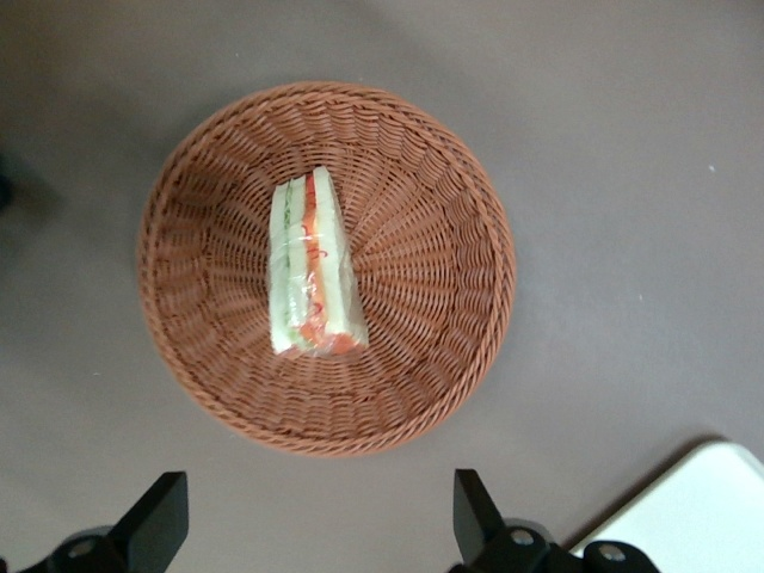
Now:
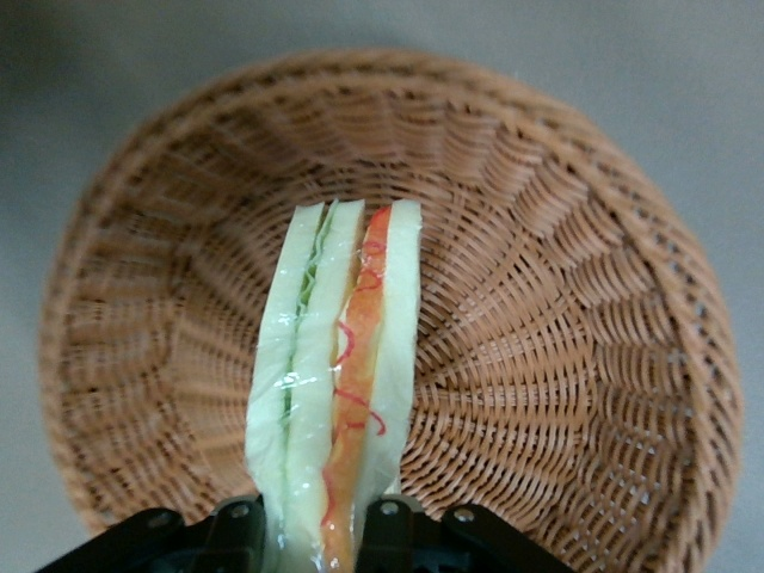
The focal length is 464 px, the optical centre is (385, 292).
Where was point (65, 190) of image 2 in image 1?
[116, 213]
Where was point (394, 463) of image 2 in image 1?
[347, 269]
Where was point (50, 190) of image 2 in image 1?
[107, 215]
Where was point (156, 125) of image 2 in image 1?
[183, 152]
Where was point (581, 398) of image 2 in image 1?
[446, 240]
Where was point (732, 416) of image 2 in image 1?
[498, 211]
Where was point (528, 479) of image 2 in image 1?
[432, 294]
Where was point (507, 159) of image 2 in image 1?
[363, 121]
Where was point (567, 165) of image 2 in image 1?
[389, 116]
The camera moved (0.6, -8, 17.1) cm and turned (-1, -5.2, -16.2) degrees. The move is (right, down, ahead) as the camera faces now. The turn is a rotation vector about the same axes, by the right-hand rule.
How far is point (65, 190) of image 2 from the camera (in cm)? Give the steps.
Same point in image 1: (116, 213)
Lens distortion: small
With the camera's turn undone = (116, 213) rotated by (1, 5.2, 16.2) degrees = (200, 145)
Parallax in x = 200 - 65 = 135 px
Pixels from centre = 200 - 385 = -185 px
Depth = (focal length · move right - pixels from centre · move ahead) / parallax = (464 · 0.6 - (-185) · 17.1) / 135 = (278.4 - (-3163.5)) / 135 = 3441.9 / 135 = 25.5 cm
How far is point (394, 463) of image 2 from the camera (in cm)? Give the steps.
Same point in image 1: (347, 269)
Lens distortion: small
With the camera's turn undone = (347, 269) rotated by (1, 5.2, 16.2) degrees = (398, 257)
Parallax in y = 257 - 463 = -206 px
Pixels from centre = 257 - 292 = -35 px
Depth = (focal length · move down - pixels from centre · move ahead) / parallax = (464 · (-8) - (-35) · 17.1) / (-206) = (-3712 - (-598.5)) / (-206) = -3113.5 / (-206) = 15.1 cm
